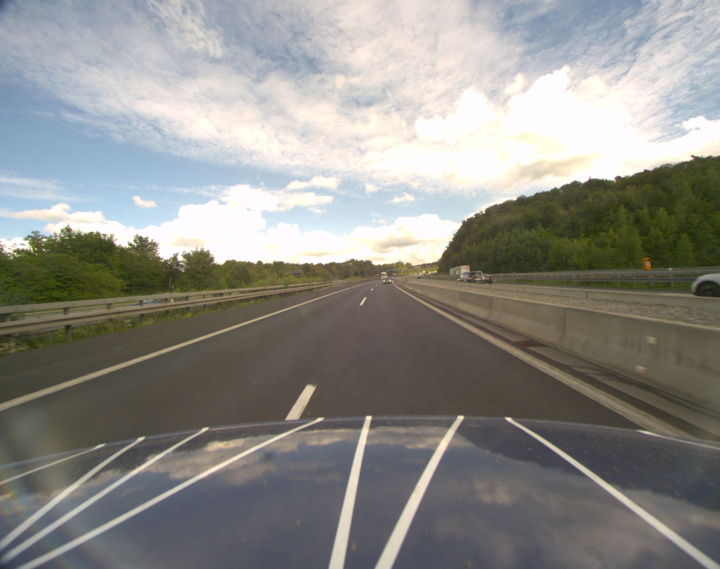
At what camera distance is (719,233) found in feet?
175

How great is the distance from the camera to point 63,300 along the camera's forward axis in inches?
1084

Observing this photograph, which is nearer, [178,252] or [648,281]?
[648,281]

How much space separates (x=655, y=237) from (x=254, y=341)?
272ft

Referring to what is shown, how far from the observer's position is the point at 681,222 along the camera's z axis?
184 ft

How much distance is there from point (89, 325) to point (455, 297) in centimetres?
1389

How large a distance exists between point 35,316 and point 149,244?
133ft

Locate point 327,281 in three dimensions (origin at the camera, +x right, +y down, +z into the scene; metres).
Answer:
(-5.58, -0.57, 47.69)

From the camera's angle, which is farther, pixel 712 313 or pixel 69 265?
pixel 69 265

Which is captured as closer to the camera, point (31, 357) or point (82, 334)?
point (31, 357)

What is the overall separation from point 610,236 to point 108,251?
95.1 meters

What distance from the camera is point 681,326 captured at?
4401 millimetres

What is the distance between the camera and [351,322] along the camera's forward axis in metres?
10.5

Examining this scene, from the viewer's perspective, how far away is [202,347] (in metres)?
7.28

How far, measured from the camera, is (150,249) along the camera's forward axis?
40318 mm

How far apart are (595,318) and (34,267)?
4117 cm

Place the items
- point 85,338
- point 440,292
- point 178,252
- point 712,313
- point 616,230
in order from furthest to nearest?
point 616,230
point 178,252
point 440,292
point 85,338
point 712,313

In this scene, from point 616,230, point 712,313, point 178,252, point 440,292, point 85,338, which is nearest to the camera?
point 712,313

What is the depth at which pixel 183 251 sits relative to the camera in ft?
156

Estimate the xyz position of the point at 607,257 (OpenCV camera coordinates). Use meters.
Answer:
(53.22, -5.78, 56.39)

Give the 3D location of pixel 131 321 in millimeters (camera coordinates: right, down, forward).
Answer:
(-9360, 1512, 11531)

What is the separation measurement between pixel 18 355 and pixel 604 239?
86.6 metres

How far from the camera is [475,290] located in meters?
15.9
